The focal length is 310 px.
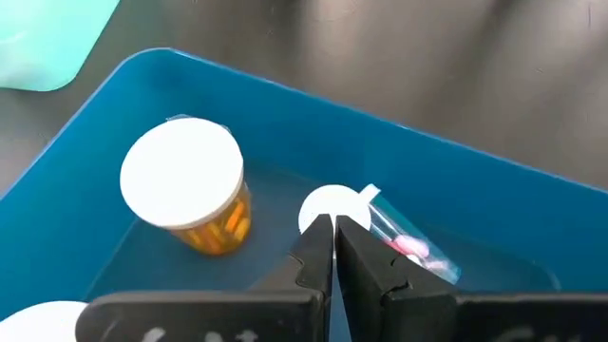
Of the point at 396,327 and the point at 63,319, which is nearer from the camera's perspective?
the point at 396,327

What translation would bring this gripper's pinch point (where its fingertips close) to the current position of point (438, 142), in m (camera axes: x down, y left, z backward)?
(-0.032, -0.047, -0.023)

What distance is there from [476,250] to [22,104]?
1.015 ft

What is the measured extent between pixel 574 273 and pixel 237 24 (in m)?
0.279

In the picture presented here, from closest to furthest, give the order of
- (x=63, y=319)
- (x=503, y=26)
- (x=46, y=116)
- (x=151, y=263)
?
(x=63, y=319) → (x=151, y=263) → (x=46, y=116) → (x=503, y=26)

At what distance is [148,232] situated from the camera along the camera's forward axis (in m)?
0.174

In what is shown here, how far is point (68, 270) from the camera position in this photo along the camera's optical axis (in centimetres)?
14.5

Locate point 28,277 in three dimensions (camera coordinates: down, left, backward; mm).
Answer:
(43, 116, -127)

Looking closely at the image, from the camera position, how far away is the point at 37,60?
0.728 ft

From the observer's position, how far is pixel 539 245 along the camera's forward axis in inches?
6.46

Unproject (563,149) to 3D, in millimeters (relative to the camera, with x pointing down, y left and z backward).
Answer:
(-17, -182, -215)

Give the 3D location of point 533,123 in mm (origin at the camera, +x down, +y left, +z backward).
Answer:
(-37, -167, -224)

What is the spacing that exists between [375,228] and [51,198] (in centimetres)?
15.0

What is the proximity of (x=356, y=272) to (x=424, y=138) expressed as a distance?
0.079m

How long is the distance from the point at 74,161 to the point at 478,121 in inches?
9.61

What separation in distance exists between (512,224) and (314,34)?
19.6 centimetres

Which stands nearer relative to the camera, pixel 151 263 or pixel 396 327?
pixel 396 327

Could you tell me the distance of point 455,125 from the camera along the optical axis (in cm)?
21.9

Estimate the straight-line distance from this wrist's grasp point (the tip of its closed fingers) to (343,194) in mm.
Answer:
19

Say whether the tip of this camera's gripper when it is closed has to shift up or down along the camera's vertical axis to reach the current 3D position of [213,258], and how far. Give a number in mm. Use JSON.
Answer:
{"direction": "down", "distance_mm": 28}

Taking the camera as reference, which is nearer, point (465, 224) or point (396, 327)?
point (396, 327)

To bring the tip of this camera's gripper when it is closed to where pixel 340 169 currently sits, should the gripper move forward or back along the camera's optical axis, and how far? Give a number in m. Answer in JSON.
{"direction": "forward", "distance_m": 0.065}

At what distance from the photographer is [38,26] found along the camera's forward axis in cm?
23.7

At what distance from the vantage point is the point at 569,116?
228 millimetres

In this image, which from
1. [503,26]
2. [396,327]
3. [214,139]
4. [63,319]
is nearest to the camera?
[396,327]

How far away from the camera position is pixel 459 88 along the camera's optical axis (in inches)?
9.23

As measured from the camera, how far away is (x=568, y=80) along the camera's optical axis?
0.245 metres
